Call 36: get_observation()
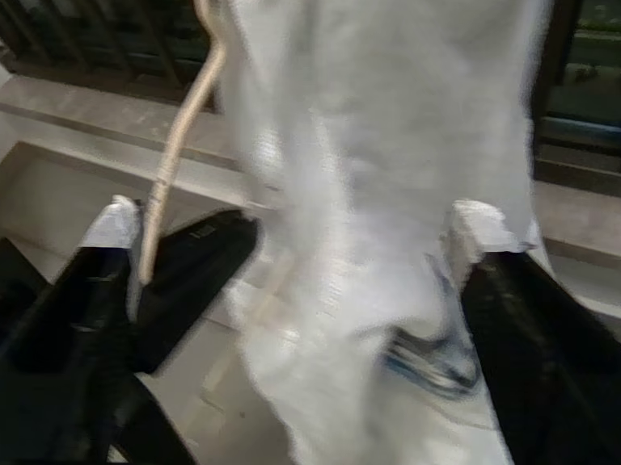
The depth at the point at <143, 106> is 111 centimeters.
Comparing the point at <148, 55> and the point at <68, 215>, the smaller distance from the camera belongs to the point at <148, 55>.
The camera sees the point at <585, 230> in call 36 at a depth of 77 centimeters.
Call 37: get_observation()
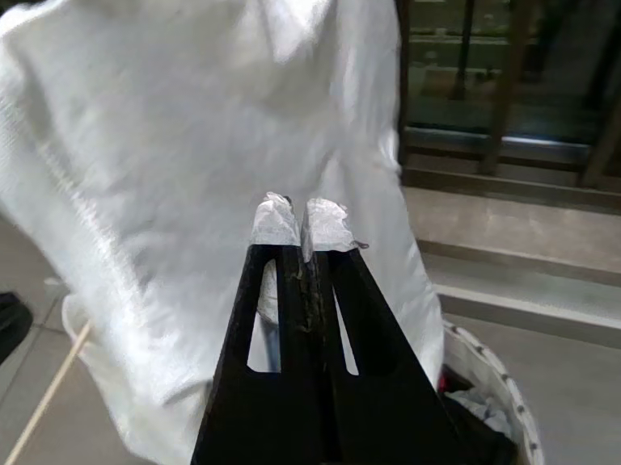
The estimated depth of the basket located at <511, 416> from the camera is 63 centimeters.
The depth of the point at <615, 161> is 75 centimeters.
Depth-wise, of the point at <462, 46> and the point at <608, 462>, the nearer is the point at <462, 46>.
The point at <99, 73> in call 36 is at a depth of 112 centimeters.
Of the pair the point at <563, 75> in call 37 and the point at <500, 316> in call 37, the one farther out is the point at <500, 316> in call 37.
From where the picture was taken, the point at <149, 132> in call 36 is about 107 centimeters away.
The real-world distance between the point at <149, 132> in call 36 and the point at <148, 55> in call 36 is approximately 16 centimeters.
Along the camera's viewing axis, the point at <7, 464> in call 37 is 99 centimeters out.
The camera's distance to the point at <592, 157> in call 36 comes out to 77 centimeters.
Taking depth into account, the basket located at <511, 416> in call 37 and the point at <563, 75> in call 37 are 42 centimeters apart.
